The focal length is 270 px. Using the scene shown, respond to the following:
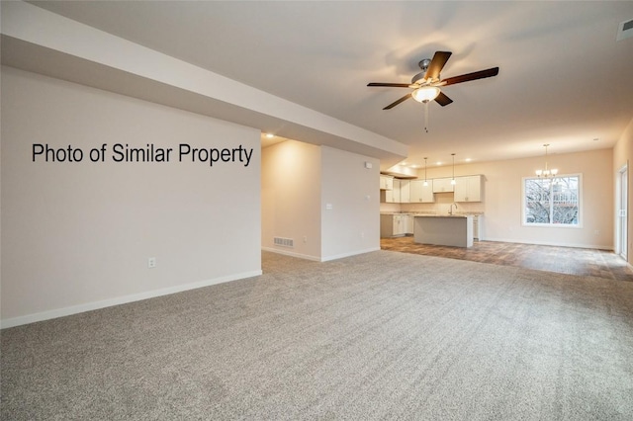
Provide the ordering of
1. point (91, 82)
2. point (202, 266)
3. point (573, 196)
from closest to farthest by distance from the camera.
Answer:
point (91, 82) < point (202, 266) < point (573, 196)

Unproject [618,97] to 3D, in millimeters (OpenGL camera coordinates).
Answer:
(4313, 1616, -3787)

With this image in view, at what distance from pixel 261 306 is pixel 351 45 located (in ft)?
9.56

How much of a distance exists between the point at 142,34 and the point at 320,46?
170 cm

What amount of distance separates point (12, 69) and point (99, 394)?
3.07 m

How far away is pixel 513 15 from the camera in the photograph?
224 cm

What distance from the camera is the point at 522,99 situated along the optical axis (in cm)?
390

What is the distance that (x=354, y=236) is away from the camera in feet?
20.6

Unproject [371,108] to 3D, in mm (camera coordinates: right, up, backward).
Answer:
(883, 1647, -4270)

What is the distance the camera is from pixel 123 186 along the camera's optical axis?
10.3 feet

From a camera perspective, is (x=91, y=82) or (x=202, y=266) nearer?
(x=91, y=82)

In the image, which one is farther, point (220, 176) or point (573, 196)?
point (573, 196)

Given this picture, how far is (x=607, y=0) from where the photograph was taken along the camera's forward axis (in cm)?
206

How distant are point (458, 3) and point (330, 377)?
2949mm

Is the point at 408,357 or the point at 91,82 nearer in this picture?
the point at 408,357

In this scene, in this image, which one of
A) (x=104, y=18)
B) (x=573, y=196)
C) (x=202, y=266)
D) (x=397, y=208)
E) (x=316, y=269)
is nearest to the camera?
(x=104, y=18)

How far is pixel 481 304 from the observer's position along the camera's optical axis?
9.78ft

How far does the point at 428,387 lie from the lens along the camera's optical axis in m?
1.62

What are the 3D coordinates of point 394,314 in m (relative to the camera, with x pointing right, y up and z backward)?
(0.80, -1.07, -2.72)

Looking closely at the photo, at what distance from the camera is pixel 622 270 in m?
4.70

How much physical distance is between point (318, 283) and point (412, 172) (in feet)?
26.7

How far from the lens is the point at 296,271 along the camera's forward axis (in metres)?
4.57

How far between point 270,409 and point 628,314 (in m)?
3.68
